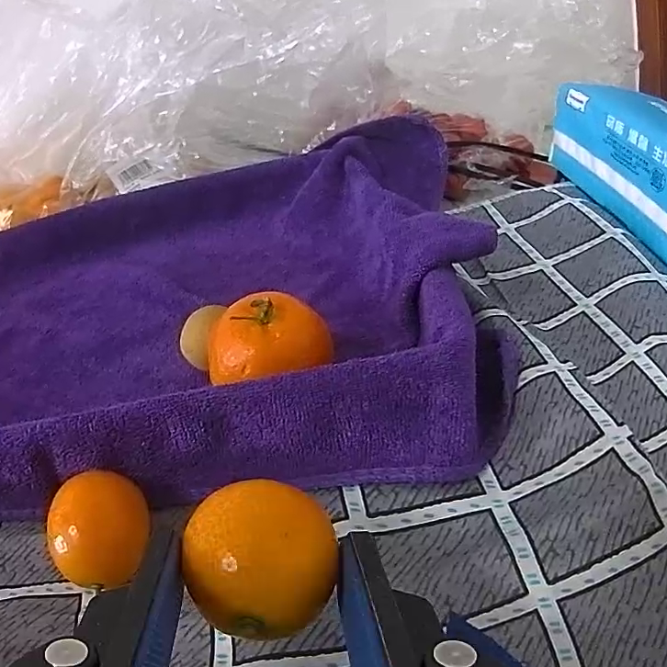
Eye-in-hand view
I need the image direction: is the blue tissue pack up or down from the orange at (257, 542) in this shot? Up
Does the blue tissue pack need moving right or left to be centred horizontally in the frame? Left
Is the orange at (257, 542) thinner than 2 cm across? No
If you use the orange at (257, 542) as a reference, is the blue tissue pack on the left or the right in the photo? Right
